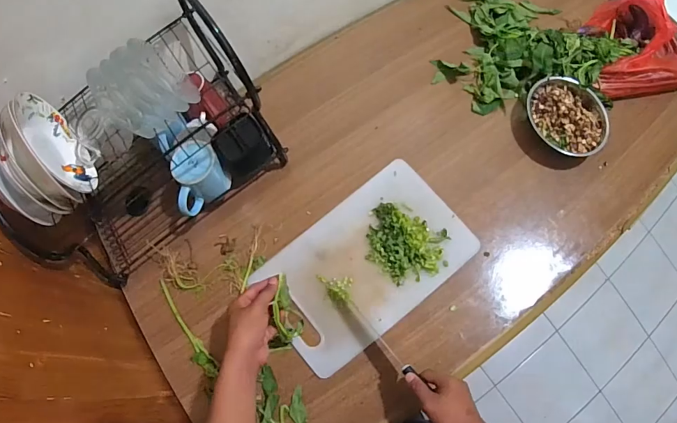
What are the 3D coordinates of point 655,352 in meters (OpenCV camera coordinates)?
(1.208, 0.529, 1.231)

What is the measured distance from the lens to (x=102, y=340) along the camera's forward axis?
0.601 metres

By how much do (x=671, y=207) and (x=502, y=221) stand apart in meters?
1.256

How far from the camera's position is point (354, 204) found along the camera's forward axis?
785 millimetres

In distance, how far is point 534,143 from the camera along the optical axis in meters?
0.779

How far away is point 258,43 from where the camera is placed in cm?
83.8

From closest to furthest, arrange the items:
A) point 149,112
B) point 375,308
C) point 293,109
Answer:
point 149,112, point 375,308, point 293,109

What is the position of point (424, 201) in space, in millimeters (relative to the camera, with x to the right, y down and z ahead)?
(156, -18, 771)

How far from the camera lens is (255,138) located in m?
0.725

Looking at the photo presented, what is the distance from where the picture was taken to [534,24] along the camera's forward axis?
86.9 cm

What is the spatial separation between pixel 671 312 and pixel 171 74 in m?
1.792

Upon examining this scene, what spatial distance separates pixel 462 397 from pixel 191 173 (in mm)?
558

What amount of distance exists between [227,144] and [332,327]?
36.3 centimetres

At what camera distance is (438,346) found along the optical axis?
27.17 inches

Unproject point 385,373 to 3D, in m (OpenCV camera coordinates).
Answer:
(0.080, 0.273, 0.682)

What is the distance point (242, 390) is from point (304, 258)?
0.959 feet

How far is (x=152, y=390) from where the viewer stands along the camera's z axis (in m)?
0.634

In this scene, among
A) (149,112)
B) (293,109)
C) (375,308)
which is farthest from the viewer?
(293,109)

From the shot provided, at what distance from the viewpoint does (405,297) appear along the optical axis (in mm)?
724

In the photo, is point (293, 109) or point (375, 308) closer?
point (375, 308)

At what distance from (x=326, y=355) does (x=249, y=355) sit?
190 millimetres

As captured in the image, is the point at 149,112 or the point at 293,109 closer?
the point at 149,112
